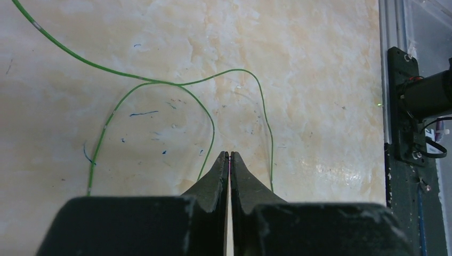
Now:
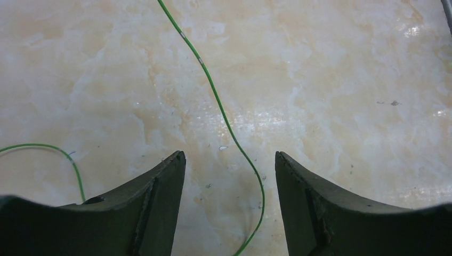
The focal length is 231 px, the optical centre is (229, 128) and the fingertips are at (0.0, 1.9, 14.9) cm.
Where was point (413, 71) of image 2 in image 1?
[358, 94]
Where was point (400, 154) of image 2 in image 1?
[340, 138]
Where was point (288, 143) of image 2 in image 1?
[279, 102]
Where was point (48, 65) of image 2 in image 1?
out of view
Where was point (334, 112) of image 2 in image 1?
[309, 97]
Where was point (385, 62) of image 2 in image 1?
[344, 82]
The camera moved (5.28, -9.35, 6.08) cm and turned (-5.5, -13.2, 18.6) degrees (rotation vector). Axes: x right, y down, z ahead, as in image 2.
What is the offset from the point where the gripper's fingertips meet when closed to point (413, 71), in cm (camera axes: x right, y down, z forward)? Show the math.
Match in image 1: (358, 94)
Lens distortion: small
Corrected for the turn = (358, 94) rotated by (5.5, 13.2, -18.6) degrees = (418, 5)
Parallax in y = 5 − 71 = -66 px
Pixels from centre = 5 − 128 = -123 px
Depth = (focal length × move down − pixels from centre × move ahead) / parallax = (231 × (-9.35) − (-123) × 6.08) / (-66) = (-2159.85 − (-747.84)) / (-66) = -1412.01 / (-66) = 21.4 cm
Right of the camera ≈ 17.3 cm
Down from the camera ≈ -5.3 cm
Offset = (right, down, depth) − fingertips = (17.3, -5.3, 21.4) − (0.0, 1.9, 14.9) = (17.3, -7.2, 6.5) cm
Between the fingers? no
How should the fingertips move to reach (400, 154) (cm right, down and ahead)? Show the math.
Match in image 1: (340, 138)
Lens distortion: small
Corrected for the turn = (340, 138) rotated by (5.5, 13.2, -18.6) degrees = (409, 64)
Parallax in y = 64 − 154 = -90 px
Pixels from centre = 64 − 128 = -64 px
Depth = (focal length × move down − pixels from centre × move ahead) / parallax = (231 × (-9.35) − (-64) × 6.08) / (-90) = (-2159.85 − (-389.12)) / (-90) = -1770.73 / (-90) = 19.7 cm
Right of the camera ≈ 14.8 cm
Down from the camera ≈ 2.3 cm
Offset = (right, down, depth) − fingertips = (14.8, 2.3, 19.7) − (0.0, 1.9, 14.9) = (14.8, 0.4, 4.8) cm
Between the fingers? no
